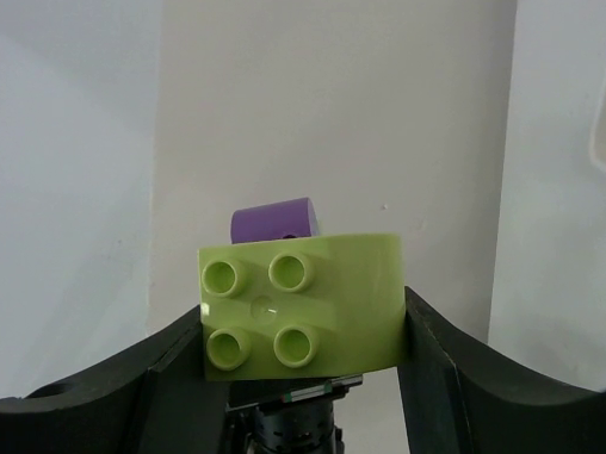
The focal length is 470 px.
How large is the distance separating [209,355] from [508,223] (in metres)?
0.592

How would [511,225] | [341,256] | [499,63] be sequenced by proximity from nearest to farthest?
1. [341,256]
2. [511,225]
3. [499,63]

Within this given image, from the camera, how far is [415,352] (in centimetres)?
8.8

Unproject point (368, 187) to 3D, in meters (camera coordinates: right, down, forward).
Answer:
(0.105, -0.063, 0.756)

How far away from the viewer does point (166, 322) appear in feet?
2.673

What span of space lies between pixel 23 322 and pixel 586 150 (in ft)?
2.997

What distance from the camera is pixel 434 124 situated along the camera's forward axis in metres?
0.735

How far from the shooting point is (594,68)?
1.268 feet

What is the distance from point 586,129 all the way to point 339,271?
385mm

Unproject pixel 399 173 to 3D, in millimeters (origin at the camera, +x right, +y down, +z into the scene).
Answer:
(154, -86, 748)

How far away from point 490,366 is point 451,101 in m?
0.716

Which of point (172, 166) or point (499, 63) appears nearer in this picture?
point (499, 63)

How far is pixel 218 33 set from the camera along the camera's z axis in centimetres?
75.9

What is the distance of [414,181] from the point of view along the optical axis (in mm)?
747

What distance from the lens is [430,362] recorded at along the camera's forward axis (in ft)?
0.271

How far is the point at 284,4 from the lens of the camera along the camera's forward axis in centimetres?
74.4

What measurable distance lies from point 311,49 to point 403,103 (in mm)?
167

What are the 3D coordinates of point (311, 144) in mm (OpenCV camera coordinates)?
(15, -132, 759)

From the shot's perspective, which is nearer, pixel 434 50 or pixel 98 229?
pixel 434 50

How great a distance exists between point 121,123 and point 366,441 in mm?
677

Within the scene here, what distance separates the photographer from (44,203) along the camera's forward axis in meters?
0.828

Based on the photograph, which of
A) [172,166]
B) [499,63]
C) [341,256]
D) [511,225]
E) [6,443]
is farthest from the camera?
[172,166]

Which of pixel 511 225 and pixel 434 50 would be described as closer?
pixel 511 225
